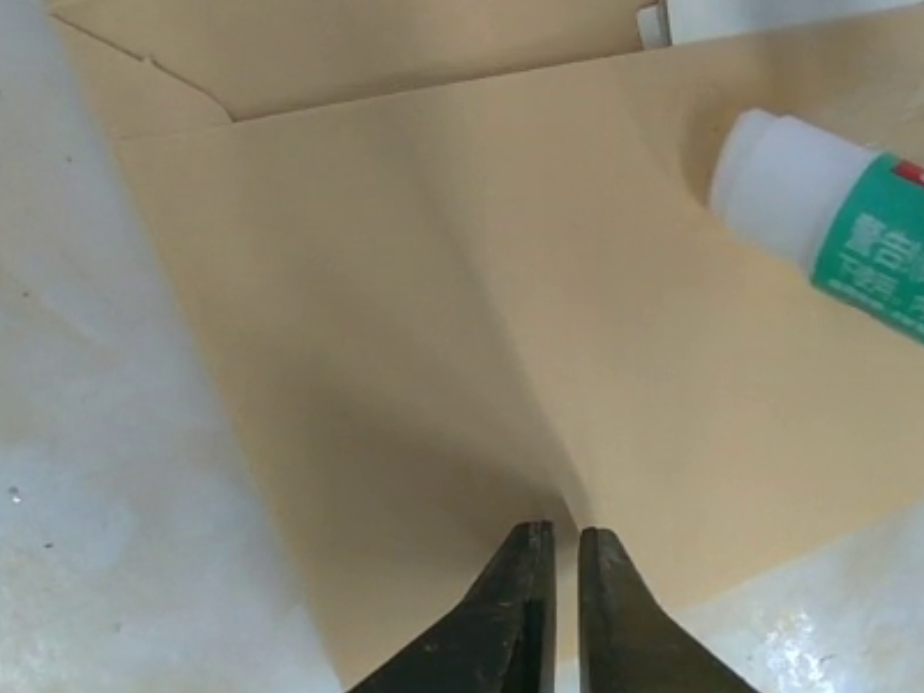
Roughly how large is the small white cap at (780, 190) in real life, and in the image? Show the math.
Actual size ≈ 1.6 cm
Endpoints: (754, 243), (812, 127)
Size in the image = √((812 − 754)² + (243 − 127)²) = 130 px
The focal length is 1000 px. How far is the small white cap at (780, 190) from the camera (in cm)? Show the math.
Distance = focal length × actual size / size in the image = 1000 × 1.6 / 130 = 12.3 cm
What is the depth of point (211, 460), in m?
0.13
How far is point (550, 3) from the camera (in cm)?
12.9
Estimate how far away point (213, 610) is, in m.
0.14
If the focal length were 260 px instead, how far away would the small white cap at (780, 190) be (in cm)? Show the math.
Distance = focal length × actual size / size in the image = 260 × 1.6 / 130 = 3.2 cm
